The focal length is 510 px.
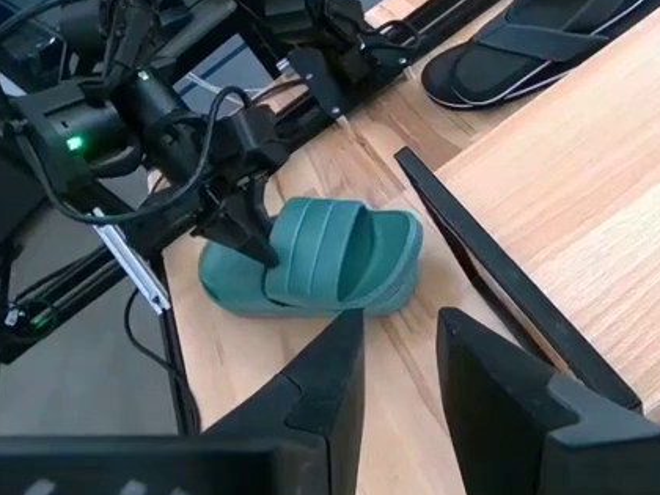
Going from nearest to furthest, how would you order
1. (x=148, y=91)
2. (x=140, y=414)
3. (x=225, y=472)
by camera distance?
(x=225, y=472), (x=148, y=91), (x=140, y=414)

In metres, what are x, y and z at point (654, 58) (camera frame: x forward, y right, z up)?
(0.314, 0.210, 0.122)

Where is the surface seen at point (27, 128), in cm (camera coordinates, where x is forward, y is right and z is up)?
(38.1, -22.0, 8.7)

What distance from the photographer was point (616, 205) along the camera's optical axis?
0.277 meters

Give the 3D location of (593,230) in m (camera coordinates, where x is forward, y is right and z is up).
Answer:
(0.276, 0.147, 0.010)

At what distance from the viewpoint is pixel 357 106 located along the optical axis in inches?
27.04

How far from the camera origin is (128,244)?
26.14 inches

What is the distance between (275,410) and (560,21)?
1.868ft

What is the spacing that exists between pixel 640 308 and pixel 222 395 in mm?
417

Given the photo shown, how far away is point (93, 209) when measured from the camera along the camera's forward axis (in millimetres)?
660

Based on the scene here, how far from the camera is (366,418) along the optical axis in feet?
1.463

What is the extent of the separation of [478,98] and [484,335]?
1.674ft

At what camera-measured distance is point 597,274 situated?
262 millimetres

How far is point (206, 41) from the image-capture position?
950 mm

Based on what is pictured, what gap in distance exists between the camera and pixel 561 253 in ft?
0.911

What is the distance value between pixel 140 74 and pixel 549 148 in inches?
12.27

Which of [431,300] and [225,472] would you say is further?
[431,300]

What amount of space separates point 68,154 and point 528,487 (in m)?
0.398

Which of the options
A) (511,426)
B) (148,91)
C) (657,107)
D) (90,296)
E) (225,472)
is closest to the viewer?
(225,472)

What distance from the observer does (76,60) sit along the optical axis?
428 millimetres

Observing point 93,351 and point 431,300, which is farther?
point 93,351

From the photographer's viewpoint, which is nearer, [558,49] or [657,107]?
[657,107]

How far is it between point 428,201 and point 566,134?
10.1 cm
